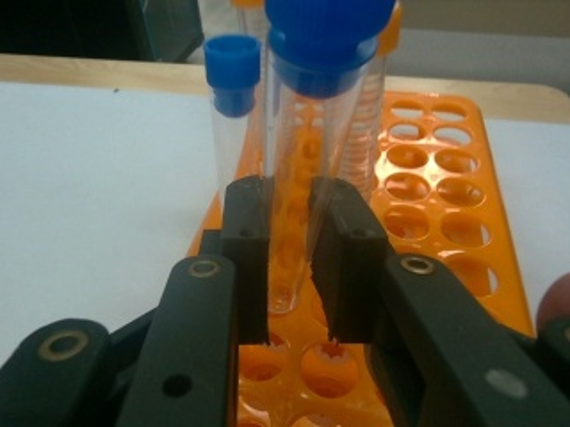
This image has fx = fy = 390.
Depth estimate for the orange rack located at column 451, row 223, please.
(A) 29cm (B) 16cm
(B) 16cm

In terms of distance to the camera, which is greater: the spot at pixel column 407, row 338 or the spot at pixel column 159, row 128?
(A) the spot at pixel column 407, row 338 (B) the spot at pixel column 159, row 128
(B) the spot at pixel column 159, row 128

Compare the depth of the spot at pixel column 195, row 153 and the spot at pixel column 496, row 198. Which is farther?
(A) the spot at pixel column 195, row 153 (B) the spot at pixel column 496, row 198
(A) the spot at pixel column 195, row 153

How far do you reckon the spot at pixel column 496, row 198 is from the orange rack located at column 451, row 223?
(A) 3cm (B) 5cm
(A) 3cm

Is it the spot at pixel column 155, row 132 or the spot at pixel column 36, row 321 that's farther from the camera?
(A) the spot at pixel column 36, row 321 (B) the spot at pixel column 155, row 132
(B) the spot at pixel column 155, row 132

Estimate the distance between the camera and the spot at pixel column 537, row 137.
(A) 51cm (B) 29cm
(B) 29cm

